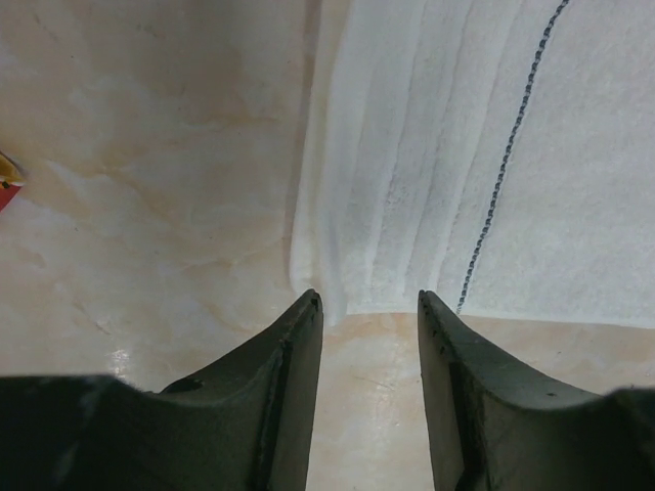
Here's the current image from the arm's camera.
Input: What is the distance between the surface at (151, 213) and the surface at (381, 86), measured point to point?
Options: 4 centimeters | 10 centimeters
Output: 10 centimeters
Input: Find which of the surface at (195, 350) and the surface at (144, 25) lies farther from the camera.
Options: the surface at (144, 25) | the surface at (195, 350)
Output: the surface at (195, 350)
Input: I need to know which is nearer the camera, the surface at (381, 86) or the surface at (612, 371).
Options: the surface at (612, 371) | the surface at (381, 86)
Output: the surface at (381, 86)
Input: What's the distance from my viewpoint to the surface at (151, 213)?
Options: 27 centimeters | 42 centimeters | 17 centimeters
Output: 17 centimeters
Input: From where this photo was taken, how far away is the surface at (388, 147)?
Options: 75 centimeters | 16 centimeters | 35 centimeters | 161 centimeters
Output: 16 centimeters
